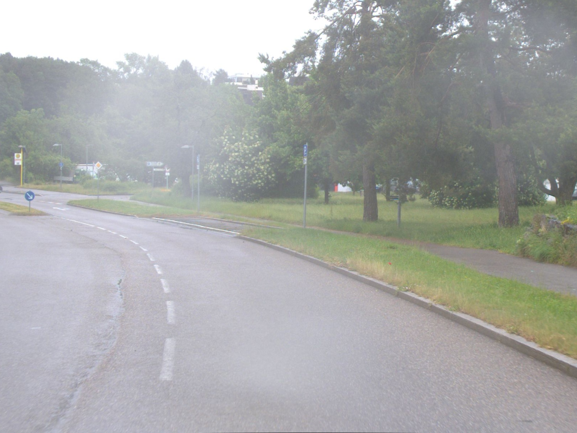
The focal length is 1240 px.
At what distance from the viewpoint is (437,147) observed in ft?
142

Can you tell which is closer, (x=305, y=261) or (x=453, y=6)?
(x=305, y=261)

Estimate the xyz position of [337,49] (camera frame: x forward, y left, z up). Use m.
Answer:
(50.19, -1.97, 6.73)

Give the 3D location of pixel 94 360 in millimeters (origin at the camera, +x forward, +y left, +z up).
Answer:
(11837, 1853, -1365)

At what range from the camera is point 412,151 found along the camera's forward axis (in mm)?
40476

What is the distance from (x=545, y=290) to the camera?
17815mm

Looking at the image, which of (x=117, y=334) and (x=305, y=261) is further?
(x=305, y=261)

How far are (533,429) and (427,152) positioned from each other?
35570 mm

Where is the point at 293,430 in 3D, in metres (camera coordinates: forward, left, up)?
(8.16, -0.03, -1.40)

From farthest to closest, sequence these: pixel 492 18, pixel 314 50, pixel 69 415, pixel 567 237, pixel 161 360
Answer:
pixel 314 50 → pixel 492 18 → pixel 567 237 → pixel 161 360 → pixel 69 415

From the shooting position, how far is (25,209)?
7294cm

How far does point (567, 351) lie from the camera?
11.2 metres

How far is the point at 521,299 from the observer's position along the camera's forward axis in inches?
613

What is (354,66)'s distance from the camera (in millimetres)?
48978

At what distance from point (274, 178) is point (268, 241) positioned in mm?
41028

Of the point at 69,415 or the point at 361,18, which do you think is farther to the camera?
the point at 361,18

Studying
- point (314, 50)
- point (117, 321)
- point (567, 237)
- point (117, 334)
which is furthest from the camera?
point (314, 50)

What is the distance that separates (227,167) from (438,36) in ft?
121

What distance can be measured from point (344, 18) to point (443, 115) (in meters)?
9.98

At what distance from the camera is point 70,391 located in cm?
991

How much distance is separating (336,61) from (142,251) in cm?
2061

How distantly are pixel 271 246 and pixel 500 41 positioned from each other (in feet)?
30.8

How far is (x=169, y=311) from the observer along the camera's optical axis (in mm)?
16182
